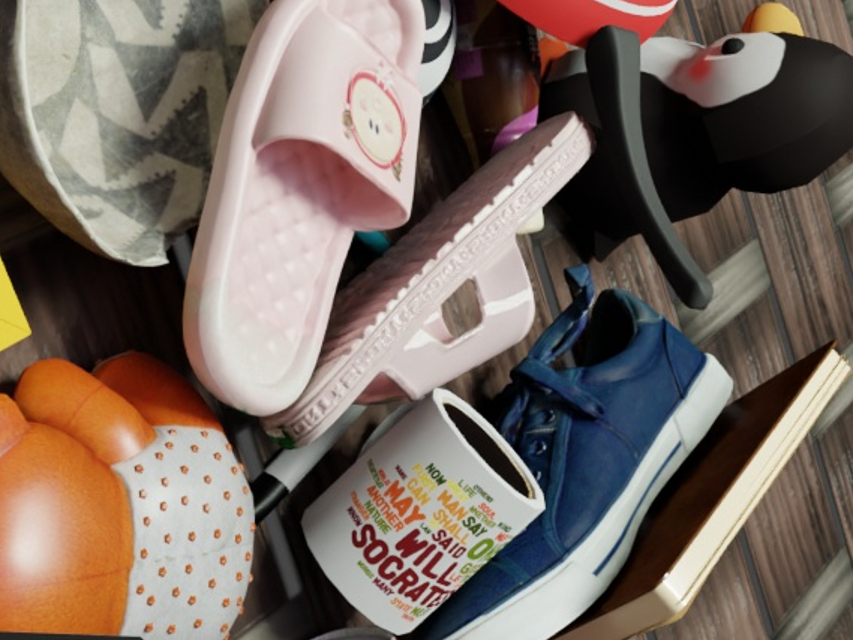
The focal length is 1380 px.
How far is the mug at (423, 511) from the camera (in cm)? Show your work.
Opposite edges: (333, 585), (500, 434)
Physical size across the line of sight ~ 10.9 cm
Size in pixels = sqrt((500 - 333)**2 + (585 - 434)**2) = 225 px
Depth = focal length * physical size / size in pixels = 1380 * 10.9 / 225 = 66.9 cm
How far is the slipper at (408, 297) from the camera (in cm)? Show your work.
Opposite edges: (266, 429), (591, 144)
Physical size across the line of sight ~ 21.4 cm
Size in pixels = sqrt((591 - 266)**2 + (429 - 144)**2) = 432 px
Depth = focal length * physical size / size in pixels = 1380 * 21.4 / 432 = 68.4 cm
